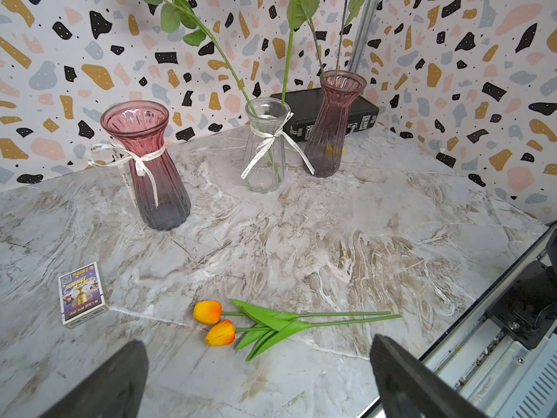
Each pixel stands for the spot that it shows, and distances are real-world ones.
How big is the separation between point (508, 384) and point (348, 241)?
0.30 m

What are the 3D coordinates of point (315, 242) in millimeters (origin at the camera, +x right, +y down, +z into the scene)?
(76, 67, 495)

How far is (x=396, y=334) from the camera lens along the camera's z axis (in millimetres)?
396

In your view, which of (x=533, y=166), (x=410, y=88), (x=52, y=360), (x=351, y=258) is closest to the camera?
(x=52, y=360)

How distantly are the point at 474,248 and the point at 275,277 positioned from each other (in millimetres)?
438

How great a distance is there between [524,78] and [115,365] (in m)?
0.90

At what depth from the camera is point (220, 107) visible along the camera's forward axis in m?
0.72

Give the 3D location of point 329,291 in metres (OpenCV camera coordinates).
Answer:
(0.090, 0.141, 0.429)

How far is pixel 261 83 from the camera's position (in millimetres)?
769

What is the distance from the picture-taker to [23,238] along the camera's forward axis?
42.1cm

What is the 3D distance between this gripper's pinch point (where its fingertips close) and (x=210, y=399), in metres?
0.30

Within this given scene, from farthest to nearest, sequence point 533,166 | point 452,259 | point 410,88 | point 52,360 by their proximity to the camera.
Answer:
point 410,88 > point 533,166 > point 452,259 > point 52,360

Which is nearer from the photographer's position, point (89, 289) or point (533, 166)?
point (89, 289)

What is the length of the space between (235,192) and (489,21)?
2.391ft

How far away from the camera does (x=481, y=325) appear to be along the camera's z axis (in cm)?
42.6

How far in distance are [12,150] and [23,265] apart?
251 mm

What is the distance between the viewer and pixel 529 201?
0.68 meters

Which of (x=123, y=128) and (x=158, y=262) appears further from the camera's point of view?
(x=158, y=262)

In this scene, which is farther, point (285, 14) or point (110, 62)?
point (285, 14)

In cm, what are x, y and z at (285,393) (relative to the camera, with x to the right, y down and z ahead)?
(0.9, 24.3, 32.3)

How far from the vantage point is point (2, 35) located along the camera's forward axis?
37.6 centimetres

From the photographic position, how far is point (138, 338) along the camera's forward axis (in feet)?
1.11

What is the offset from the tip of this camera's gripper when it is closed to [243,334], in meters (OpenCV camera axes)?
(-0.049, 0.133, 0.270)

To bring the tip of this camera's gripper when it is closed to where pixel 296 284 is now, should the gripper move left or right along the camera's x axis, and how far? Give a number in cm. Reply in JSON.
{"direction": "right", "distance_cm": 3.9}

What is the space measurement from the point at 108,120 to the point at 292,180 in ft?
1.33

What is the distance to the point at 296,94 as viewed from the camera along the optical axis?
0.79 metres

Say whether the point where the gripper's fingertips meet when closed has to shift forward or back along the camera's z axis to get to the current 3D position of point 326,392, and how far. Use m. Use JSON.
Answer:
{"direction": "forward", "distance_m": 0.238}
